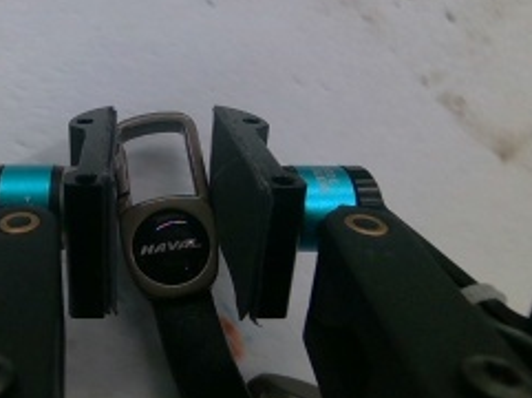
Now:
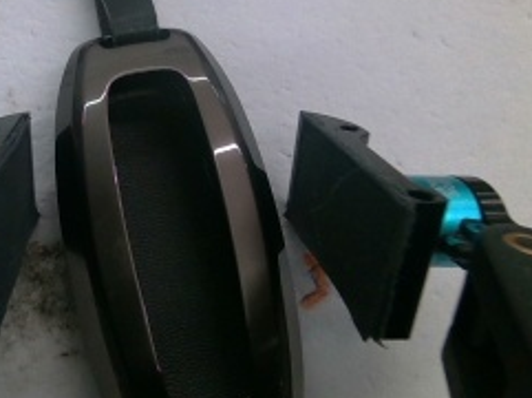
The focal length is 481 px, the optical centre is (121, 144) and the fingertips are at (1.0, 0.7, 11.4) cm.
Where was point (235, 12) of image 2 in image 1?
[129, 80]
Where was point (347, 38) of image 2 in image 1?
[237, 93]
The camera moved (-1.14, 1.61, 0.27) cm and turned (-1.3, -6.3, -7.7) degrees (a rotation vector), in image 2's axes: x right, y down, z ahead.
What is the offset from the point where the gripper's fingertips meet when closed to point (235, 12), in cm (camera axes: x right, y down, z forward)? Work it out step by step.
Match in image 1: (129, 80)
Lens distortion: small
Without the rotation = (129, 80) rotated by (1.3, 6.3, 7.7) degrees = (192, 74)
Disparity in y = 74 - 12 = 62 px
Pixels from centre = 74 - 144 = -70 px
Depth = (focal length · move down - pixels from centre · move ahead) / disparity = (481 · 1.61 - (-70) · 0.27) / 62 = (774.41 - (-18.9)) / 62 = 793.31 / 62 = 12.8 cm
Right of the camera = (x - centre x) · depth / focal length = (235 - 121) · 12.8 / 481 = 3.0 cm
Down from the camera = (y - centre y) · depth / focal length = (12 - 144) · 12.8 / 481 = -3.5 cm
Offset = (right, down, depth) - fingertips = (3.0, -3.5, 12.8) - (1.0, 0.7, 11.4) = (2.0, -4.2, 1.4) cm
Between the fingers? no
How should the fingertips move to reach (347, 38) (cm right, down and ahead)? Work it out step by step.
Match in image 1: (237, 93)
Lens distortion: small
Without the rotation = (237, 93) rotated by (1.3, 6.3, 7.7) degrees = (302, 100)
Disparity in y = 100 - 38 = 62 px
Pixels from centre = 100 - 144 = -44 px
Depth = (focal length · move down - pixels from centre · move ahead) / disparity = (481 · 1.61 - (-44) · 0.27) / 62 = (774.41 - (-11.88)) / 62 = 786.29 / 62 = 12.7 cm
Right of the camera = (x - centre x) · depth / focal length = (347 - 121) · 12.7 / 481 = 6.0 cm
Down from the camera = (y - centre y) · depth / focal length = (38 - 144) · 12.7 / 481 = -2.8 cm
Offset = (right, down, depth) - fingertips = (6.0, -2.8, 12.7) - (1.0, 0.7, 11.4) = (5.0, -3.5, 1.3) cm
Between the fingers? no
